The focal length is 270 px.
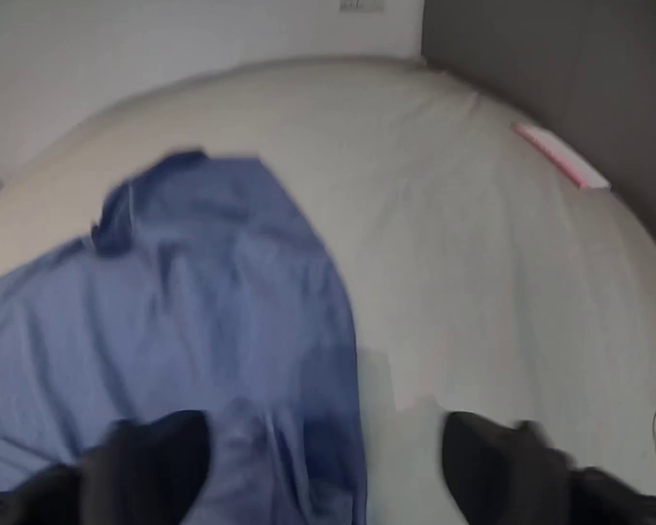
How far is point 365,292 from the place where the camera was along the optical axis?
0.195 m

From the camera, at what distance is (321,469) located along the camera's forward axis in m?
0.116

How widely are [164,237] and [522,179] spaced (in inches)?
17.31

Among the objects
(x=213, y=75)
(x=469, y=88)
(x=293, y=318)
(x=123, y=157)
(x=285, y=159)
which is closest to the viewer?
(x=293, y=318)

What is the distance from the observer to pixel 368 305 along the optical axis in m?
0.187

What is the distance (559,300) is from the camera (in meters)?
0.187

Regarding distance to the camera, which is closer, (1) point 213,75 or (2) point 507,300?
(2) point 507,300

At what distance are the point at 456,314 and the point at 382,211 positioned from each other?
0.117 metres

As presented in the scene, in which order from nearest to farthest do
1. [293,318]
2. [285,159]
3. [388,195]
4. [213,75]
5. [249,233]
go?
[293,318] < [249,233] < [388,195] < [285,159] < [213,75]

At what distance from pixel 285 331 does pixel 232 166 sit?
0.661 ft

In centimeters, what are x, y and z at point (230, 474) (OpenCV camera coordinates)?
(-5.5, 11.6, 11.3)

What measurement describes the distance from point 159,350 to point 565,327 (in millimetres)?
325

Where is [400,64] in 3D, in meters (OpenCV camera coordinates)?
(0.256, -0.719, 0.797)

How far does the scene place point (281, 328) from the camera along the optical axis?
16.7cm

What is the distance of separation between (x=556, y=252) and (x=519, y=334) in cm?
13.2

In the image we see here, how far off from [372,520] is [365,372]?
0.090 meters

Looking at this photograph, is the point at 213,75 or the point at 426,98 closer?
the point at 426,98

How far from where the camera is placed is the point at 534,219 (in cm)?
25.7

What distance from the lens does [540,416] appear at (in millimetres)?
128

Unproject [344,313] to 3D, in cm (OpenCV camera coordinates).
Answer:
(1.1, 3.4, 17.8)

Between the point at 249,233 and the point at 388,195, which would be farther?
the point at 388,195

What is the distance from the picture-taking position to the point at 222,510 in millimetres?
97

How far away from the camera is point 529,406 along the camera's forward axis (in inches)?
5.27
